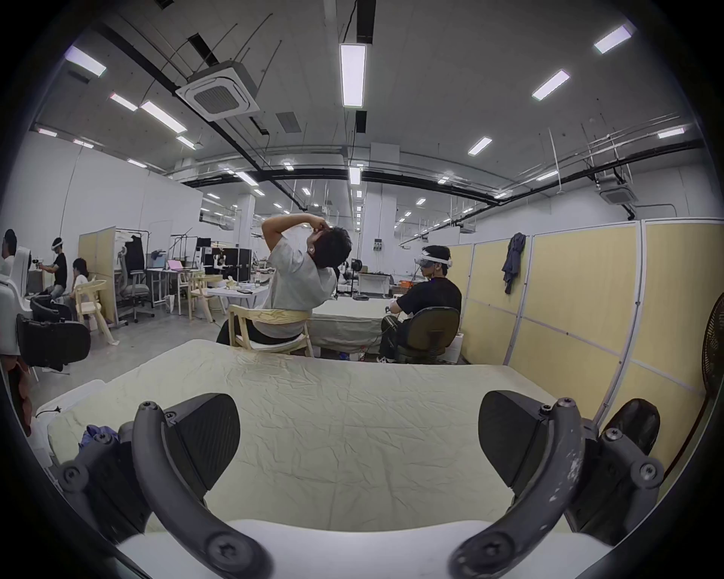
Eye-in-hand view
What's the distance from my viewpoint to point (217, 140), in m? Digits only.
4.911
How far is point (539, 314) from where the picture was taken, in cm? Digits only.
119.7
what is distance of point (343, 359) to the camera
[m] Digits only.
2.117
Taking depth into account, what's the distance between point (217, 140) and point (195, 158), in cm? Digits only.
191.5
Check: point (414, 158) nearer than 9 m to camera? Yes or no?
Yes
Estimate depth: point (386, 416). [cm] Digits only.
66.6
